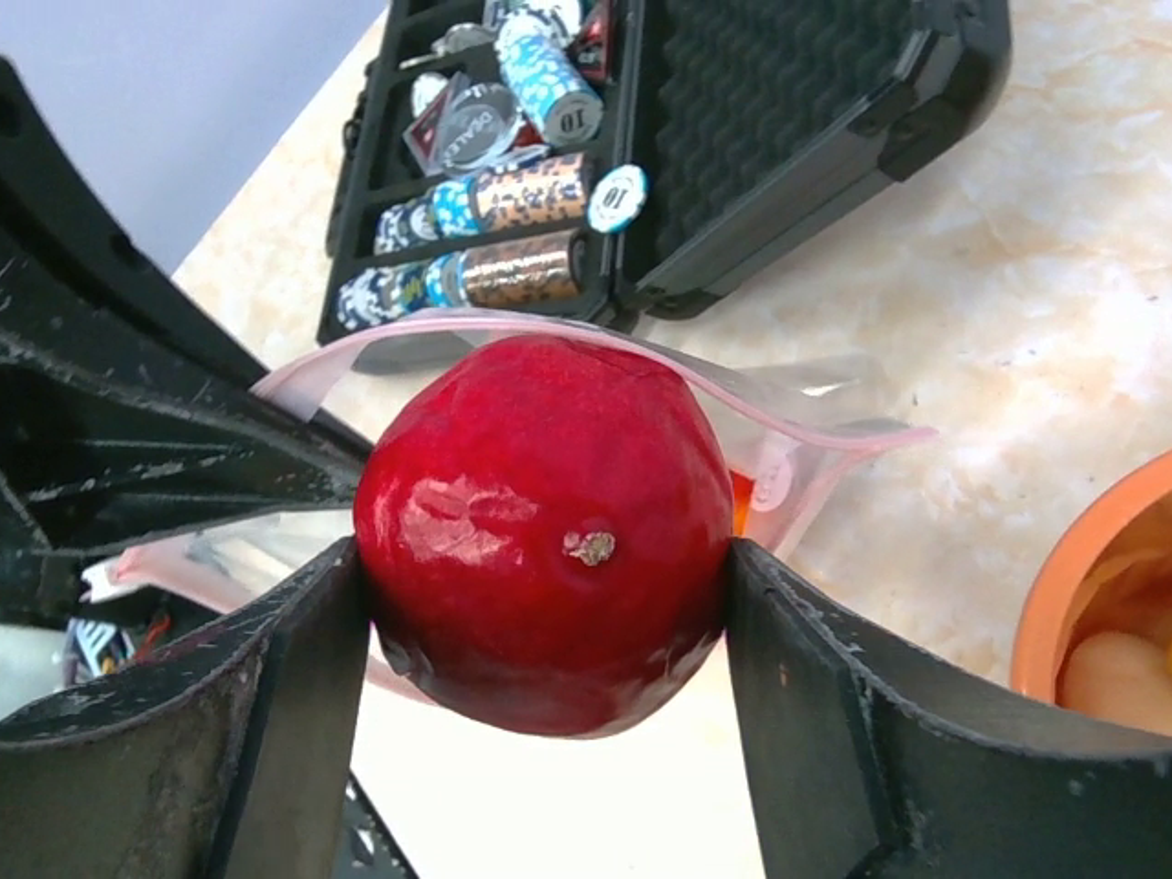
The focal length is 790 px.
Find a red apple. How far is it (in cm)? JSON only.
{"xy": [544, 531], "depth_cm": 11.9}
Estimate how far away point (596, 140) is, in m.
0.466
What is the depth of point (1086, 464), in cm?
35.1
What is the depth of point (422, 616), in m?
0.125
